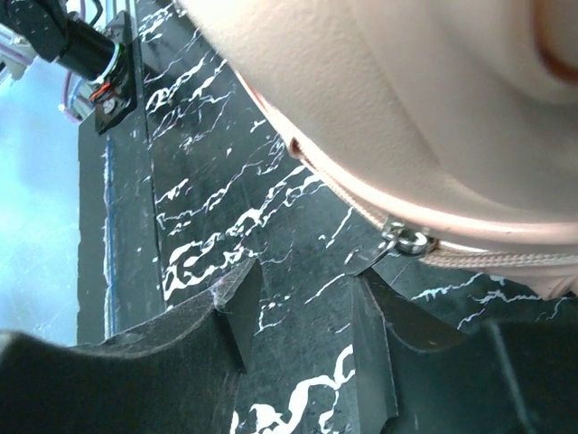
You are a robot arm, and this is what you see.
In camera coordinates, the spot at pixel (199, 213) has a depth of 0.35 m.
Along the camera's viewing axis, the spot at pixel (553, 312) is 0.17 m out.
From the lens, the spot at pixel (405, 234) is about 0.10 m away.
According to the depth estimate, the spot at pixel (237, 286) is 0.11 m from the camera.
